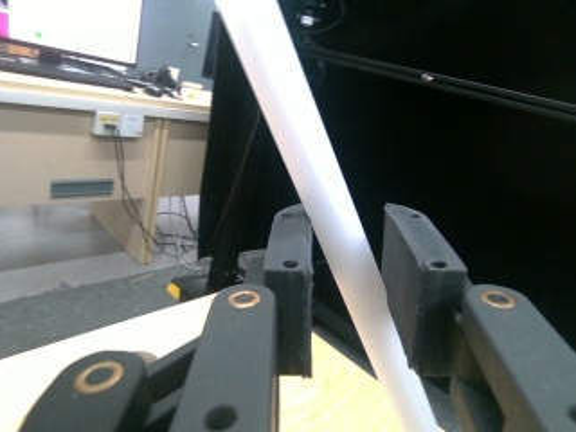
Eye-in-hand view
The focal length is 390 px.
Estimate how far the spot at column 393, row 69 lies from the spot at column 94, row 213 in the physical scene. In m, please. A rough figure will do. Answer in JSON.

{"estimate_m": 1.61}

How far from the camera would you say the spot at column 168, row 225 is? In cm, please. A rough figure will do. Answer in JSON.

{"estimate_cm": 213}

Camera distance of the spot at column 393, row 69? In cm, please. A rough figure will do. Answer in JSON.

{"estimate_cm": 117}

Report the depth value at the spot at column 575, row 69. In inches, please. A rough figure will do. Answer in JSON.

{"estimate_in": 35}

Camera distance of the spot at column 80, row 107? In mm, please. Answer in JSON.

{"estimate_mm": 1334}

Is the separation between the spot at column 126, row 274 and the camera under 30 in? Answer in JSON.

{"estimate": false}

